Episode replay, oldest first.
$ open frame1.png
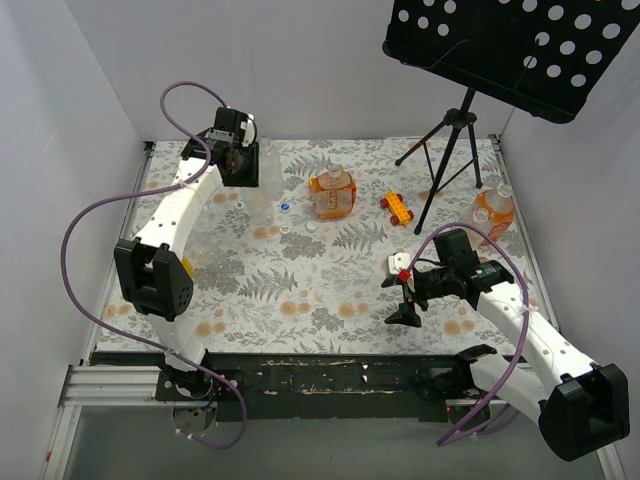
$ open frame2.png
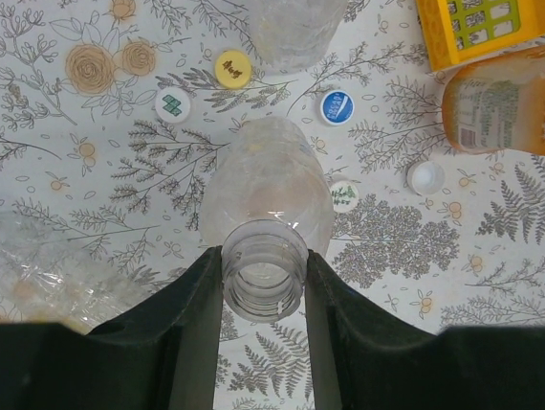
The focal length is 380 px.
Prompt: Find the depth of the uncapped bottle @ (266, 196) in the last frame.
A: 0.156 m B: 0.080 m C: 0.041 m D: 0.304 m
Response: A

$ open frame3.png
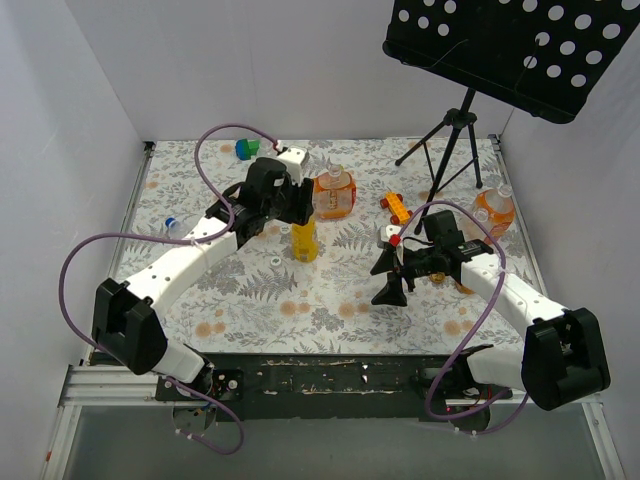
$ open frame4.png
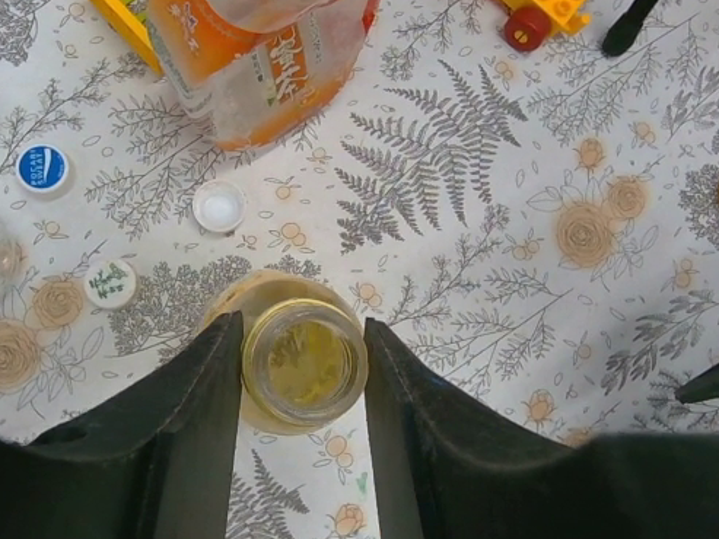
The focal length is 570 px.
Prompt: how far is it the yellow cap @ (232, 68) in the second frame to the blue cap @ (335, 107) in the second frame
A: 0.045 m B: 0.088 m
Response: B

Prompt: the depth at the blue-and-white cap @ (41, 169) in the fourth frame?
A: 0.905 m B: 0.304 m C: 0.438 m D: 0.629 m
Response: B

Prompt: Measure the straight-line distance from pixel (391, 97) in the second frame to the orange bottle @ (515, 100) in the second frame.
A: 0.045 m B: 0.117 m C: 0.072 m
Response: B

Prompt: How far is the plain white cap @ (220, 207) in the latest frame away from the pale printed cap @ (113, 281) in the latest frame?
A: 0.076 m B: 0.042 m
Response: A

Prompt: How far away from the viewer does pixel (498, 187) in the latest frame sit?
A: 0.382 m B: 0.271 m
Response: A

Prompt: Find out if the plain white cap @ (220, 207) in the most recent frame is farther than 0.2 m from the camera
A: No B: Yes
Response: B

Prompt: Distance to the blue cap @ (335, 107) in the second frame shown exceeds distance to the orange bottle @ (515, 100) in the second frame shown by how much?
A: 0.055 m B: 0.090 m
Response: B

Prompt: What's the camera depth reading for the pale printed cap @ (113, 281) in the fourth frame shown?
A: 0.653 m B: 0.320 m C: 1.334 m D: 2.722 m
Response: B

